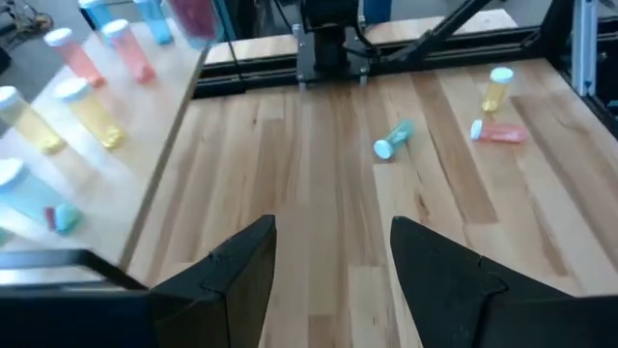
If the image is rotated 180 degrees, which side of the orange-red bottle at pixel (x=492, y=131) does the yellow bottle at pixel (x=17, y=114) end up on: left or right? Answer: right
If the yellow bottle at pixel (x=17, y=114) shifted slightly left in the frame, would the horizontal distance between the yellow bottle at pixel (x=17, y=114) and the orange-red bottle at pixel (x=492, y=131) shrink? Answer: no
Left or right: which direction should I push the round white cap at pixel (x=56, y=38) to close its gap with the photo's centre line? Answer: right
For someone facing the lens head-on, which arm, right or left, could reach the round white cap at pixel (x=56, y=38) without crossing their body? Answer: right
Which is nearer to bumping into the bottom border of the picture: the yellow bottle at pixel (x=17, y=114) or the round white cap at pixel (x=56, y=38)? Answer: the yellow bottle
